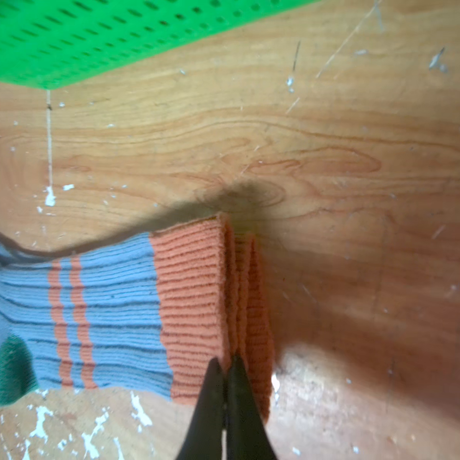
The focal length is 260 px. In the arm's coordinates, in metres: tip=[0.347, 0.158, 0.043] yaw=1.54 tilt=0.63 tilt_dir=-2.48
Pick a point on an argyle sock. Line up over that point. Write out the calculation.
Argyle sock: pixel (115, 315)
Spot straight below the gripper: (247, 349)
Gap right in the picture ≈ -0.079 m
Gap up in the picture ≈ 0.003 m
Picture right, in the arm's axes = (cos(yaw), sin(yaw)) = (cos(1.54), sin(1.54)) = (0.031, 1.000)
Picture up, in the arm's axes = (-sin(yaw), cos(yaw)) = (-1.000, 0.031)
Move = gap right × picture right + gap up × picture up = -0.079 × (0.031, 1.000) + 0.003 × (-1.000, 0.031) = (-0.005, -0.079) m
Goal = tip + move = (0.347, 0.158) + (-0.005, -0.079) = (0.342, 0.079) m
Length of the move = √((-0.005)² + (-0.079)²) = 0.079 m
Lined up before moving (within 0.02 m)? 0.079 ≥ 0.02, so no
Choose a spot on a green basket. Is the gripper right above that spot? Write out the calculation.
Green basket: pixel (36, 43)
Spot straight below the gripper: (247, 349)
Gap right in the picture ≈ -0.082 m
Gap up in the picture ≈ 0.123 m
Picture right, in the arm's axes = (cos(yaw), sin(yaw)) = (cos(1.54), sin(1.54)) = (0.031, 1.000)
Picture up, in the arm's axes = (-sin(yaw), cos(yaw)) = (-1.000, 0.031)
Move = gap right × picture right + gap up × picture up = -0.082 × (0.031, 1.000) + 0.123 × (-1.000, 0.031) = (-0.126, -0.078) m
Goal = tip + move = (0.347, 0.158) + (-0.126, -0.078) = (0.221, 0.080) m
Length of the move = √((-0.126)² + (-0.078)²) = 0.148 m
Lined up (within 0.02 m)? 0.148 ≥ 0.02, so no
